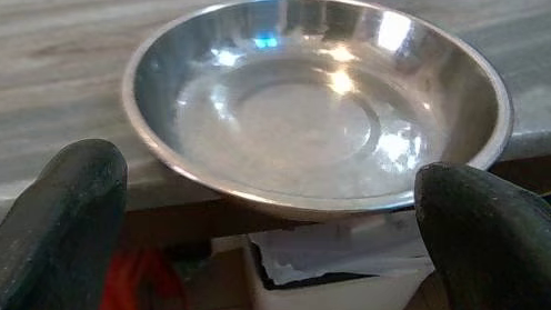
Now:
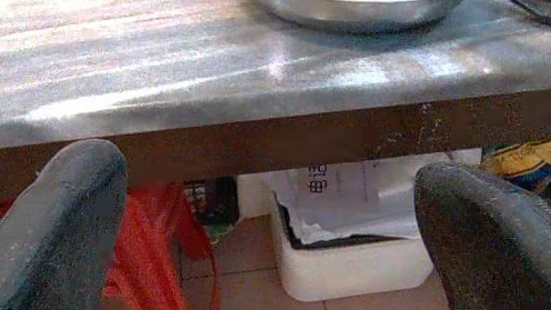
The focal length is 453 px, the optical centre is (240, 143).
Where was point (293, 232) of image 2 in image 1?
[266, 272]
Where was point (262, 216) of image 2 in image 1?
[235, 249]
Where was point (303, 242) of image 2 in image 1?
[276, 283]
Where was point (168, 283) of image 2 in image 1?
out of view
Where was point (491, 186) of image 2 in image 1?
on the gripper
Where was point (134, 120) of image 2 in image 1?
hidden
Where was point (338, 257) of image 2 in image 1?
[312, 296]
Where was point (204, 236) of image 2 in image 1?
[175, 275]
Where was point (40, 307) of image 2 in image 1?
on the gripper
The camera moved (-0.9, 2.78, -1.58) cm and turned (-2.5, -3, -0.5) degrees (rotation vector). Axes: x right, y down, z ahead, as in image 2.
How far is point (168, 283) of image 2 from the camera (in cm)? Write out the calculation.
Match in image 1: out of view, so can't triangulate
Depth ≈ 56.6 cm
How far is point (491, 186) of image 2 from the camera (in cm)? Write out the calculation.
Match in image 1: it moves with the camera, so can't triangulate
Depth ≈ 8.0 cm
